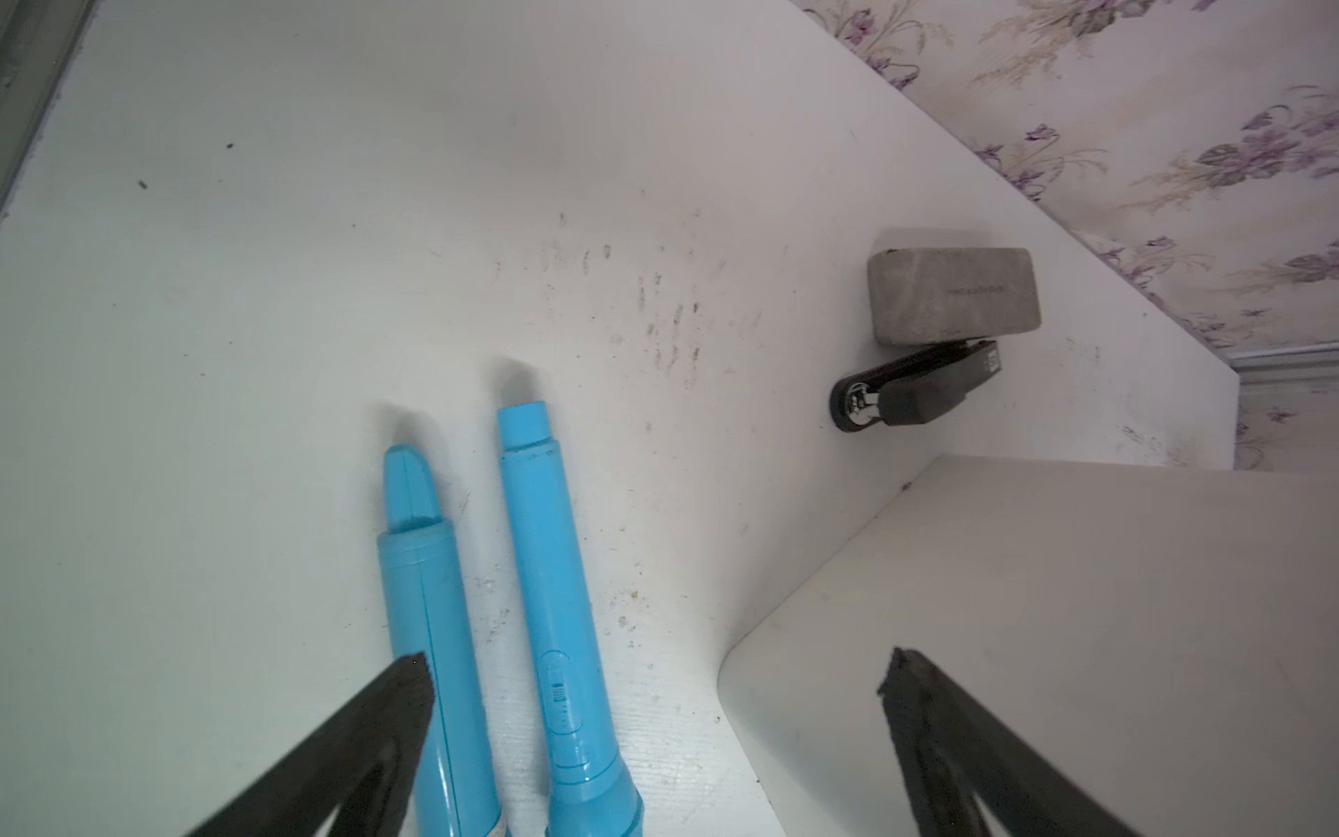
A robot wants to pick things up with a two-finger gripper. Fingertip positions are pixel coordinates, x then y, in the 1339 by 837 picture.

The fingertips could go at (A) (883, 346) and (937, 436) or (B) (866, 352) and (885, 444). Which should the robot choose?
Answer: A

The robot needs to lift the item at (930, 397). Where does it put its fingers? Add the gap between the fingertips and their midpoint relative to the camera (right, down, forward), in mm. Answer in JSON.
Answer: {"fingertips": [[917, 334], [933, 438]], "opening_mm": 72, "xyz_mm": [192, -18, 341]}

